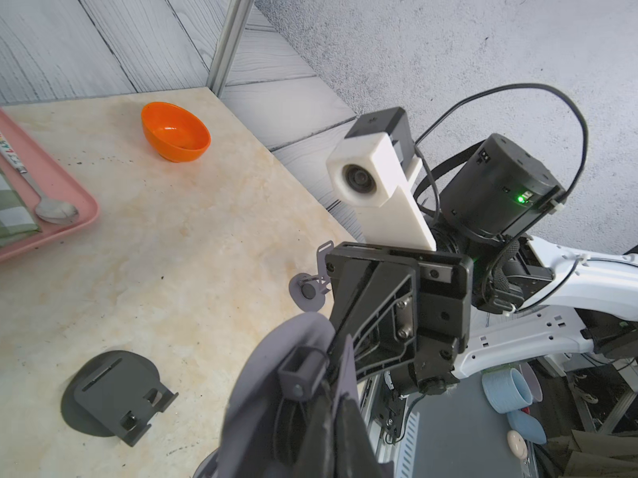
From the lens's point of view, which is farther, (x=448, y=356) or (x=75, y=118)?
(x=75, y=118)

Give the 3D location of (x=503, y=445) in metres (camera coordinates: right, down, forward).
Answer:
(0.485, 0.506, 0.657)

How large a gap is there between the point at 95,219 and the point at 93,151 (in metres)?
0.126

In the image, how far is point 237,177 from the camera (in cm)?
61.9

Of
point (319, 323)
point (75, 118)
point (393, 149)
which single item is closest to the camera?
point (319, 323)

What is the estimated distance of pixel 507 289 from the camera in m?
0.236

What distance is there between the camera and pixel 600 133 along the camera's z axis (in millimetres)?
479

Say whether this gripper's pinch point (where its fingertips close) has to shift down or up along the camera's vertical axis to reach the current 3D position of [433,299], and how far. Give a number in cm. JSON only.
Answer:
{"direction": "up", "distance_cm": 2.1}

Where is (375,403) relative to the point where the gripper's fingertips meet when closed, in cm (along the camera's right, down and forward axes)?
(10.3, 23.6, 39.5)

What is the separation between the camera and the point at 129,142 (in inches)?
19.77

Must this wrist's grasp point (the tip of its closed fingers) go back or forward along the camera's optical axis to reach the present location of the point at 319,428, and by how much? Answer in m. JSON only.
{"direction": "back", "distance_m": 0.020}

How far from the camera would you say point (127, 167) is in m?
0.473

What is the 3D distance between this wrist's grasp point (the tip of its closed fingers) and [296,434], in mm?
15

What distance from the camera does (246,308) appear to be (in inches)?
17.94

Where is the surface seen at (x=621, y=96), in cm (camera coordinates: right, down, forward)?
(51.1, -22.6, 44.8)

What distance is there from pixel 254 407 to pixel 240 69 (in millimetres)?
776

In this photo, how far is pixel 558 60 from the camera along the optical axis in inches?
18.29

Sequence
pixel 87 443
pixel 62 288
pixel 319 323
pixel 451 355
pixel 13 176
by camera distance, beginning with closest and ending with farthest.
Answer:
pixel 319 323
pixel 451 355
pixel 87 443
pixel 62 288
pixel 13 176

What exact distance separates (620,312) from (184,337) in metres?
0.541

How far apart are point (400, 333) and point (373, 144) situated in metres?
0.108

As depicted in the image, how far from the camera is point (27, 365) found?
0.283 m

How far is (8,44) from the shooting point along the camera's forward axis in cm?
38.6

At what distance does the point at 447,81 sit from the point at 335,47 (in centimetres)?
24.6

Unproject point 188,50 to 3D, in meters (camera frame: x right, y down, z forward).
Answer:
(-0.277, -0.374, 0.602)

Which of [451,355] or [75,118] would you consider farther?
[75,118]

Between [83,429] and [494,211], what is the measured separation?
1.408 feet

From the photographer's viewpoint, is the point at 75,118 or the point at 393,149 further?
the point at 75,118
